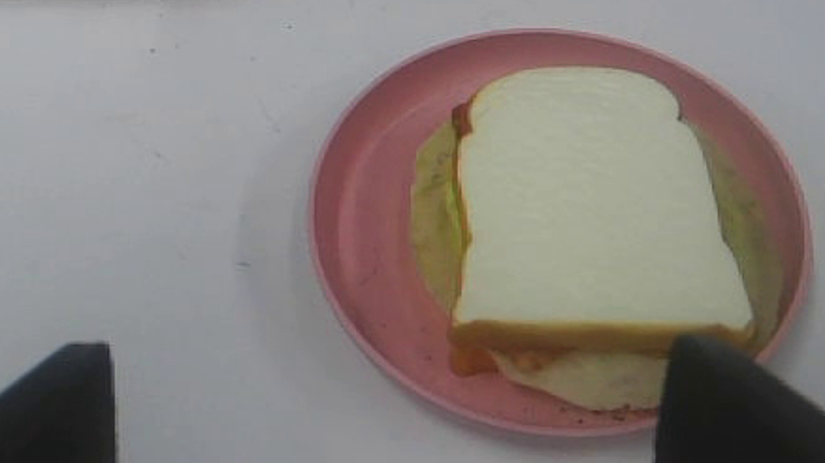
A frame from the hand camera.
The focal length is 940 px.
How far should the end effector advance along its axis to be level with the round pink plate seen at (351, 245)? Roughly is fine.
11 inches
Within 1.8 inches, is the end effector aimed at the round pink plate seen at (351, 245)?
no
